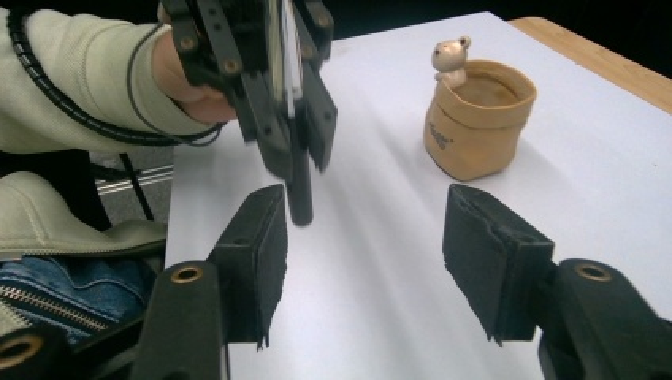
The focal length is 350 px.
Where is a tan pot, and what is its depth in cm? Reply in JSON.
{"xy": [479, 111], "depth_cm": 25.1}
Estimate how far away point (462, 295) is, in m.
0.23
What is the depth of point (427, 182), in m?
0.30
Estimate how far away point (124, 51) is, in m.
0.24
